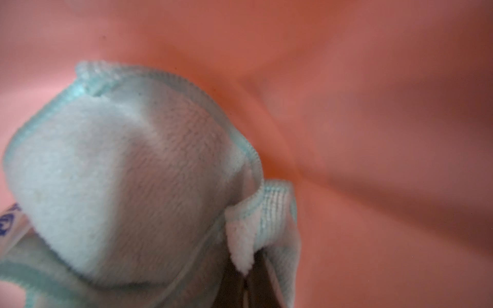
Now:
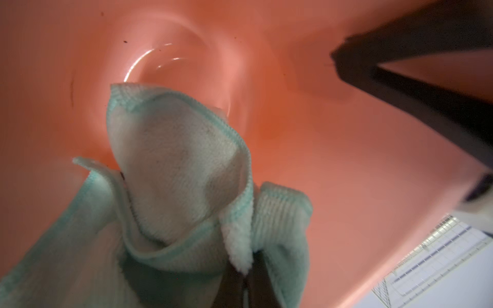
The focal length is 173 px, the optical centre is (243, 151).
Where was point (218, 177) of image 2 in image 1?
moved
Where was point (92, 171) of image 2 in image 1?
moved
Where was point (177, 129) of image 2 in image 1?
moved
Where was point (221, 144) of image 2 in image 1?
moved
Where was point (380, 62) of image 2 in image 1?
moved
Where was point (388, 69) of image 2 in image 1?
moved
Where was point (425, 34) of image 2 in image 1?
moved
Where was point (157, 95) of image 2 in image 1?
moved
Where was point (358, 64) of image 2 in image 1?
moved
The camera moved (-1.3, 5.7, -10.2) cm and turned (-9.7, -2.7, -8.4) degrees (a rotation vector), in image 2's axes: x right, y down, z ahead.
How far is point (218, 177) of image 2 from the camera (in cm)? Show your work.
In image 1: it moved, so can't triangulate
Depth by eye ≈ 9.4 cm
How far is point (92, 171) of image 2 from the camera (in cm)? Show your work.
In image 1: it moved, so can't triangulate
Depth by eye ≈ 10.0 cm
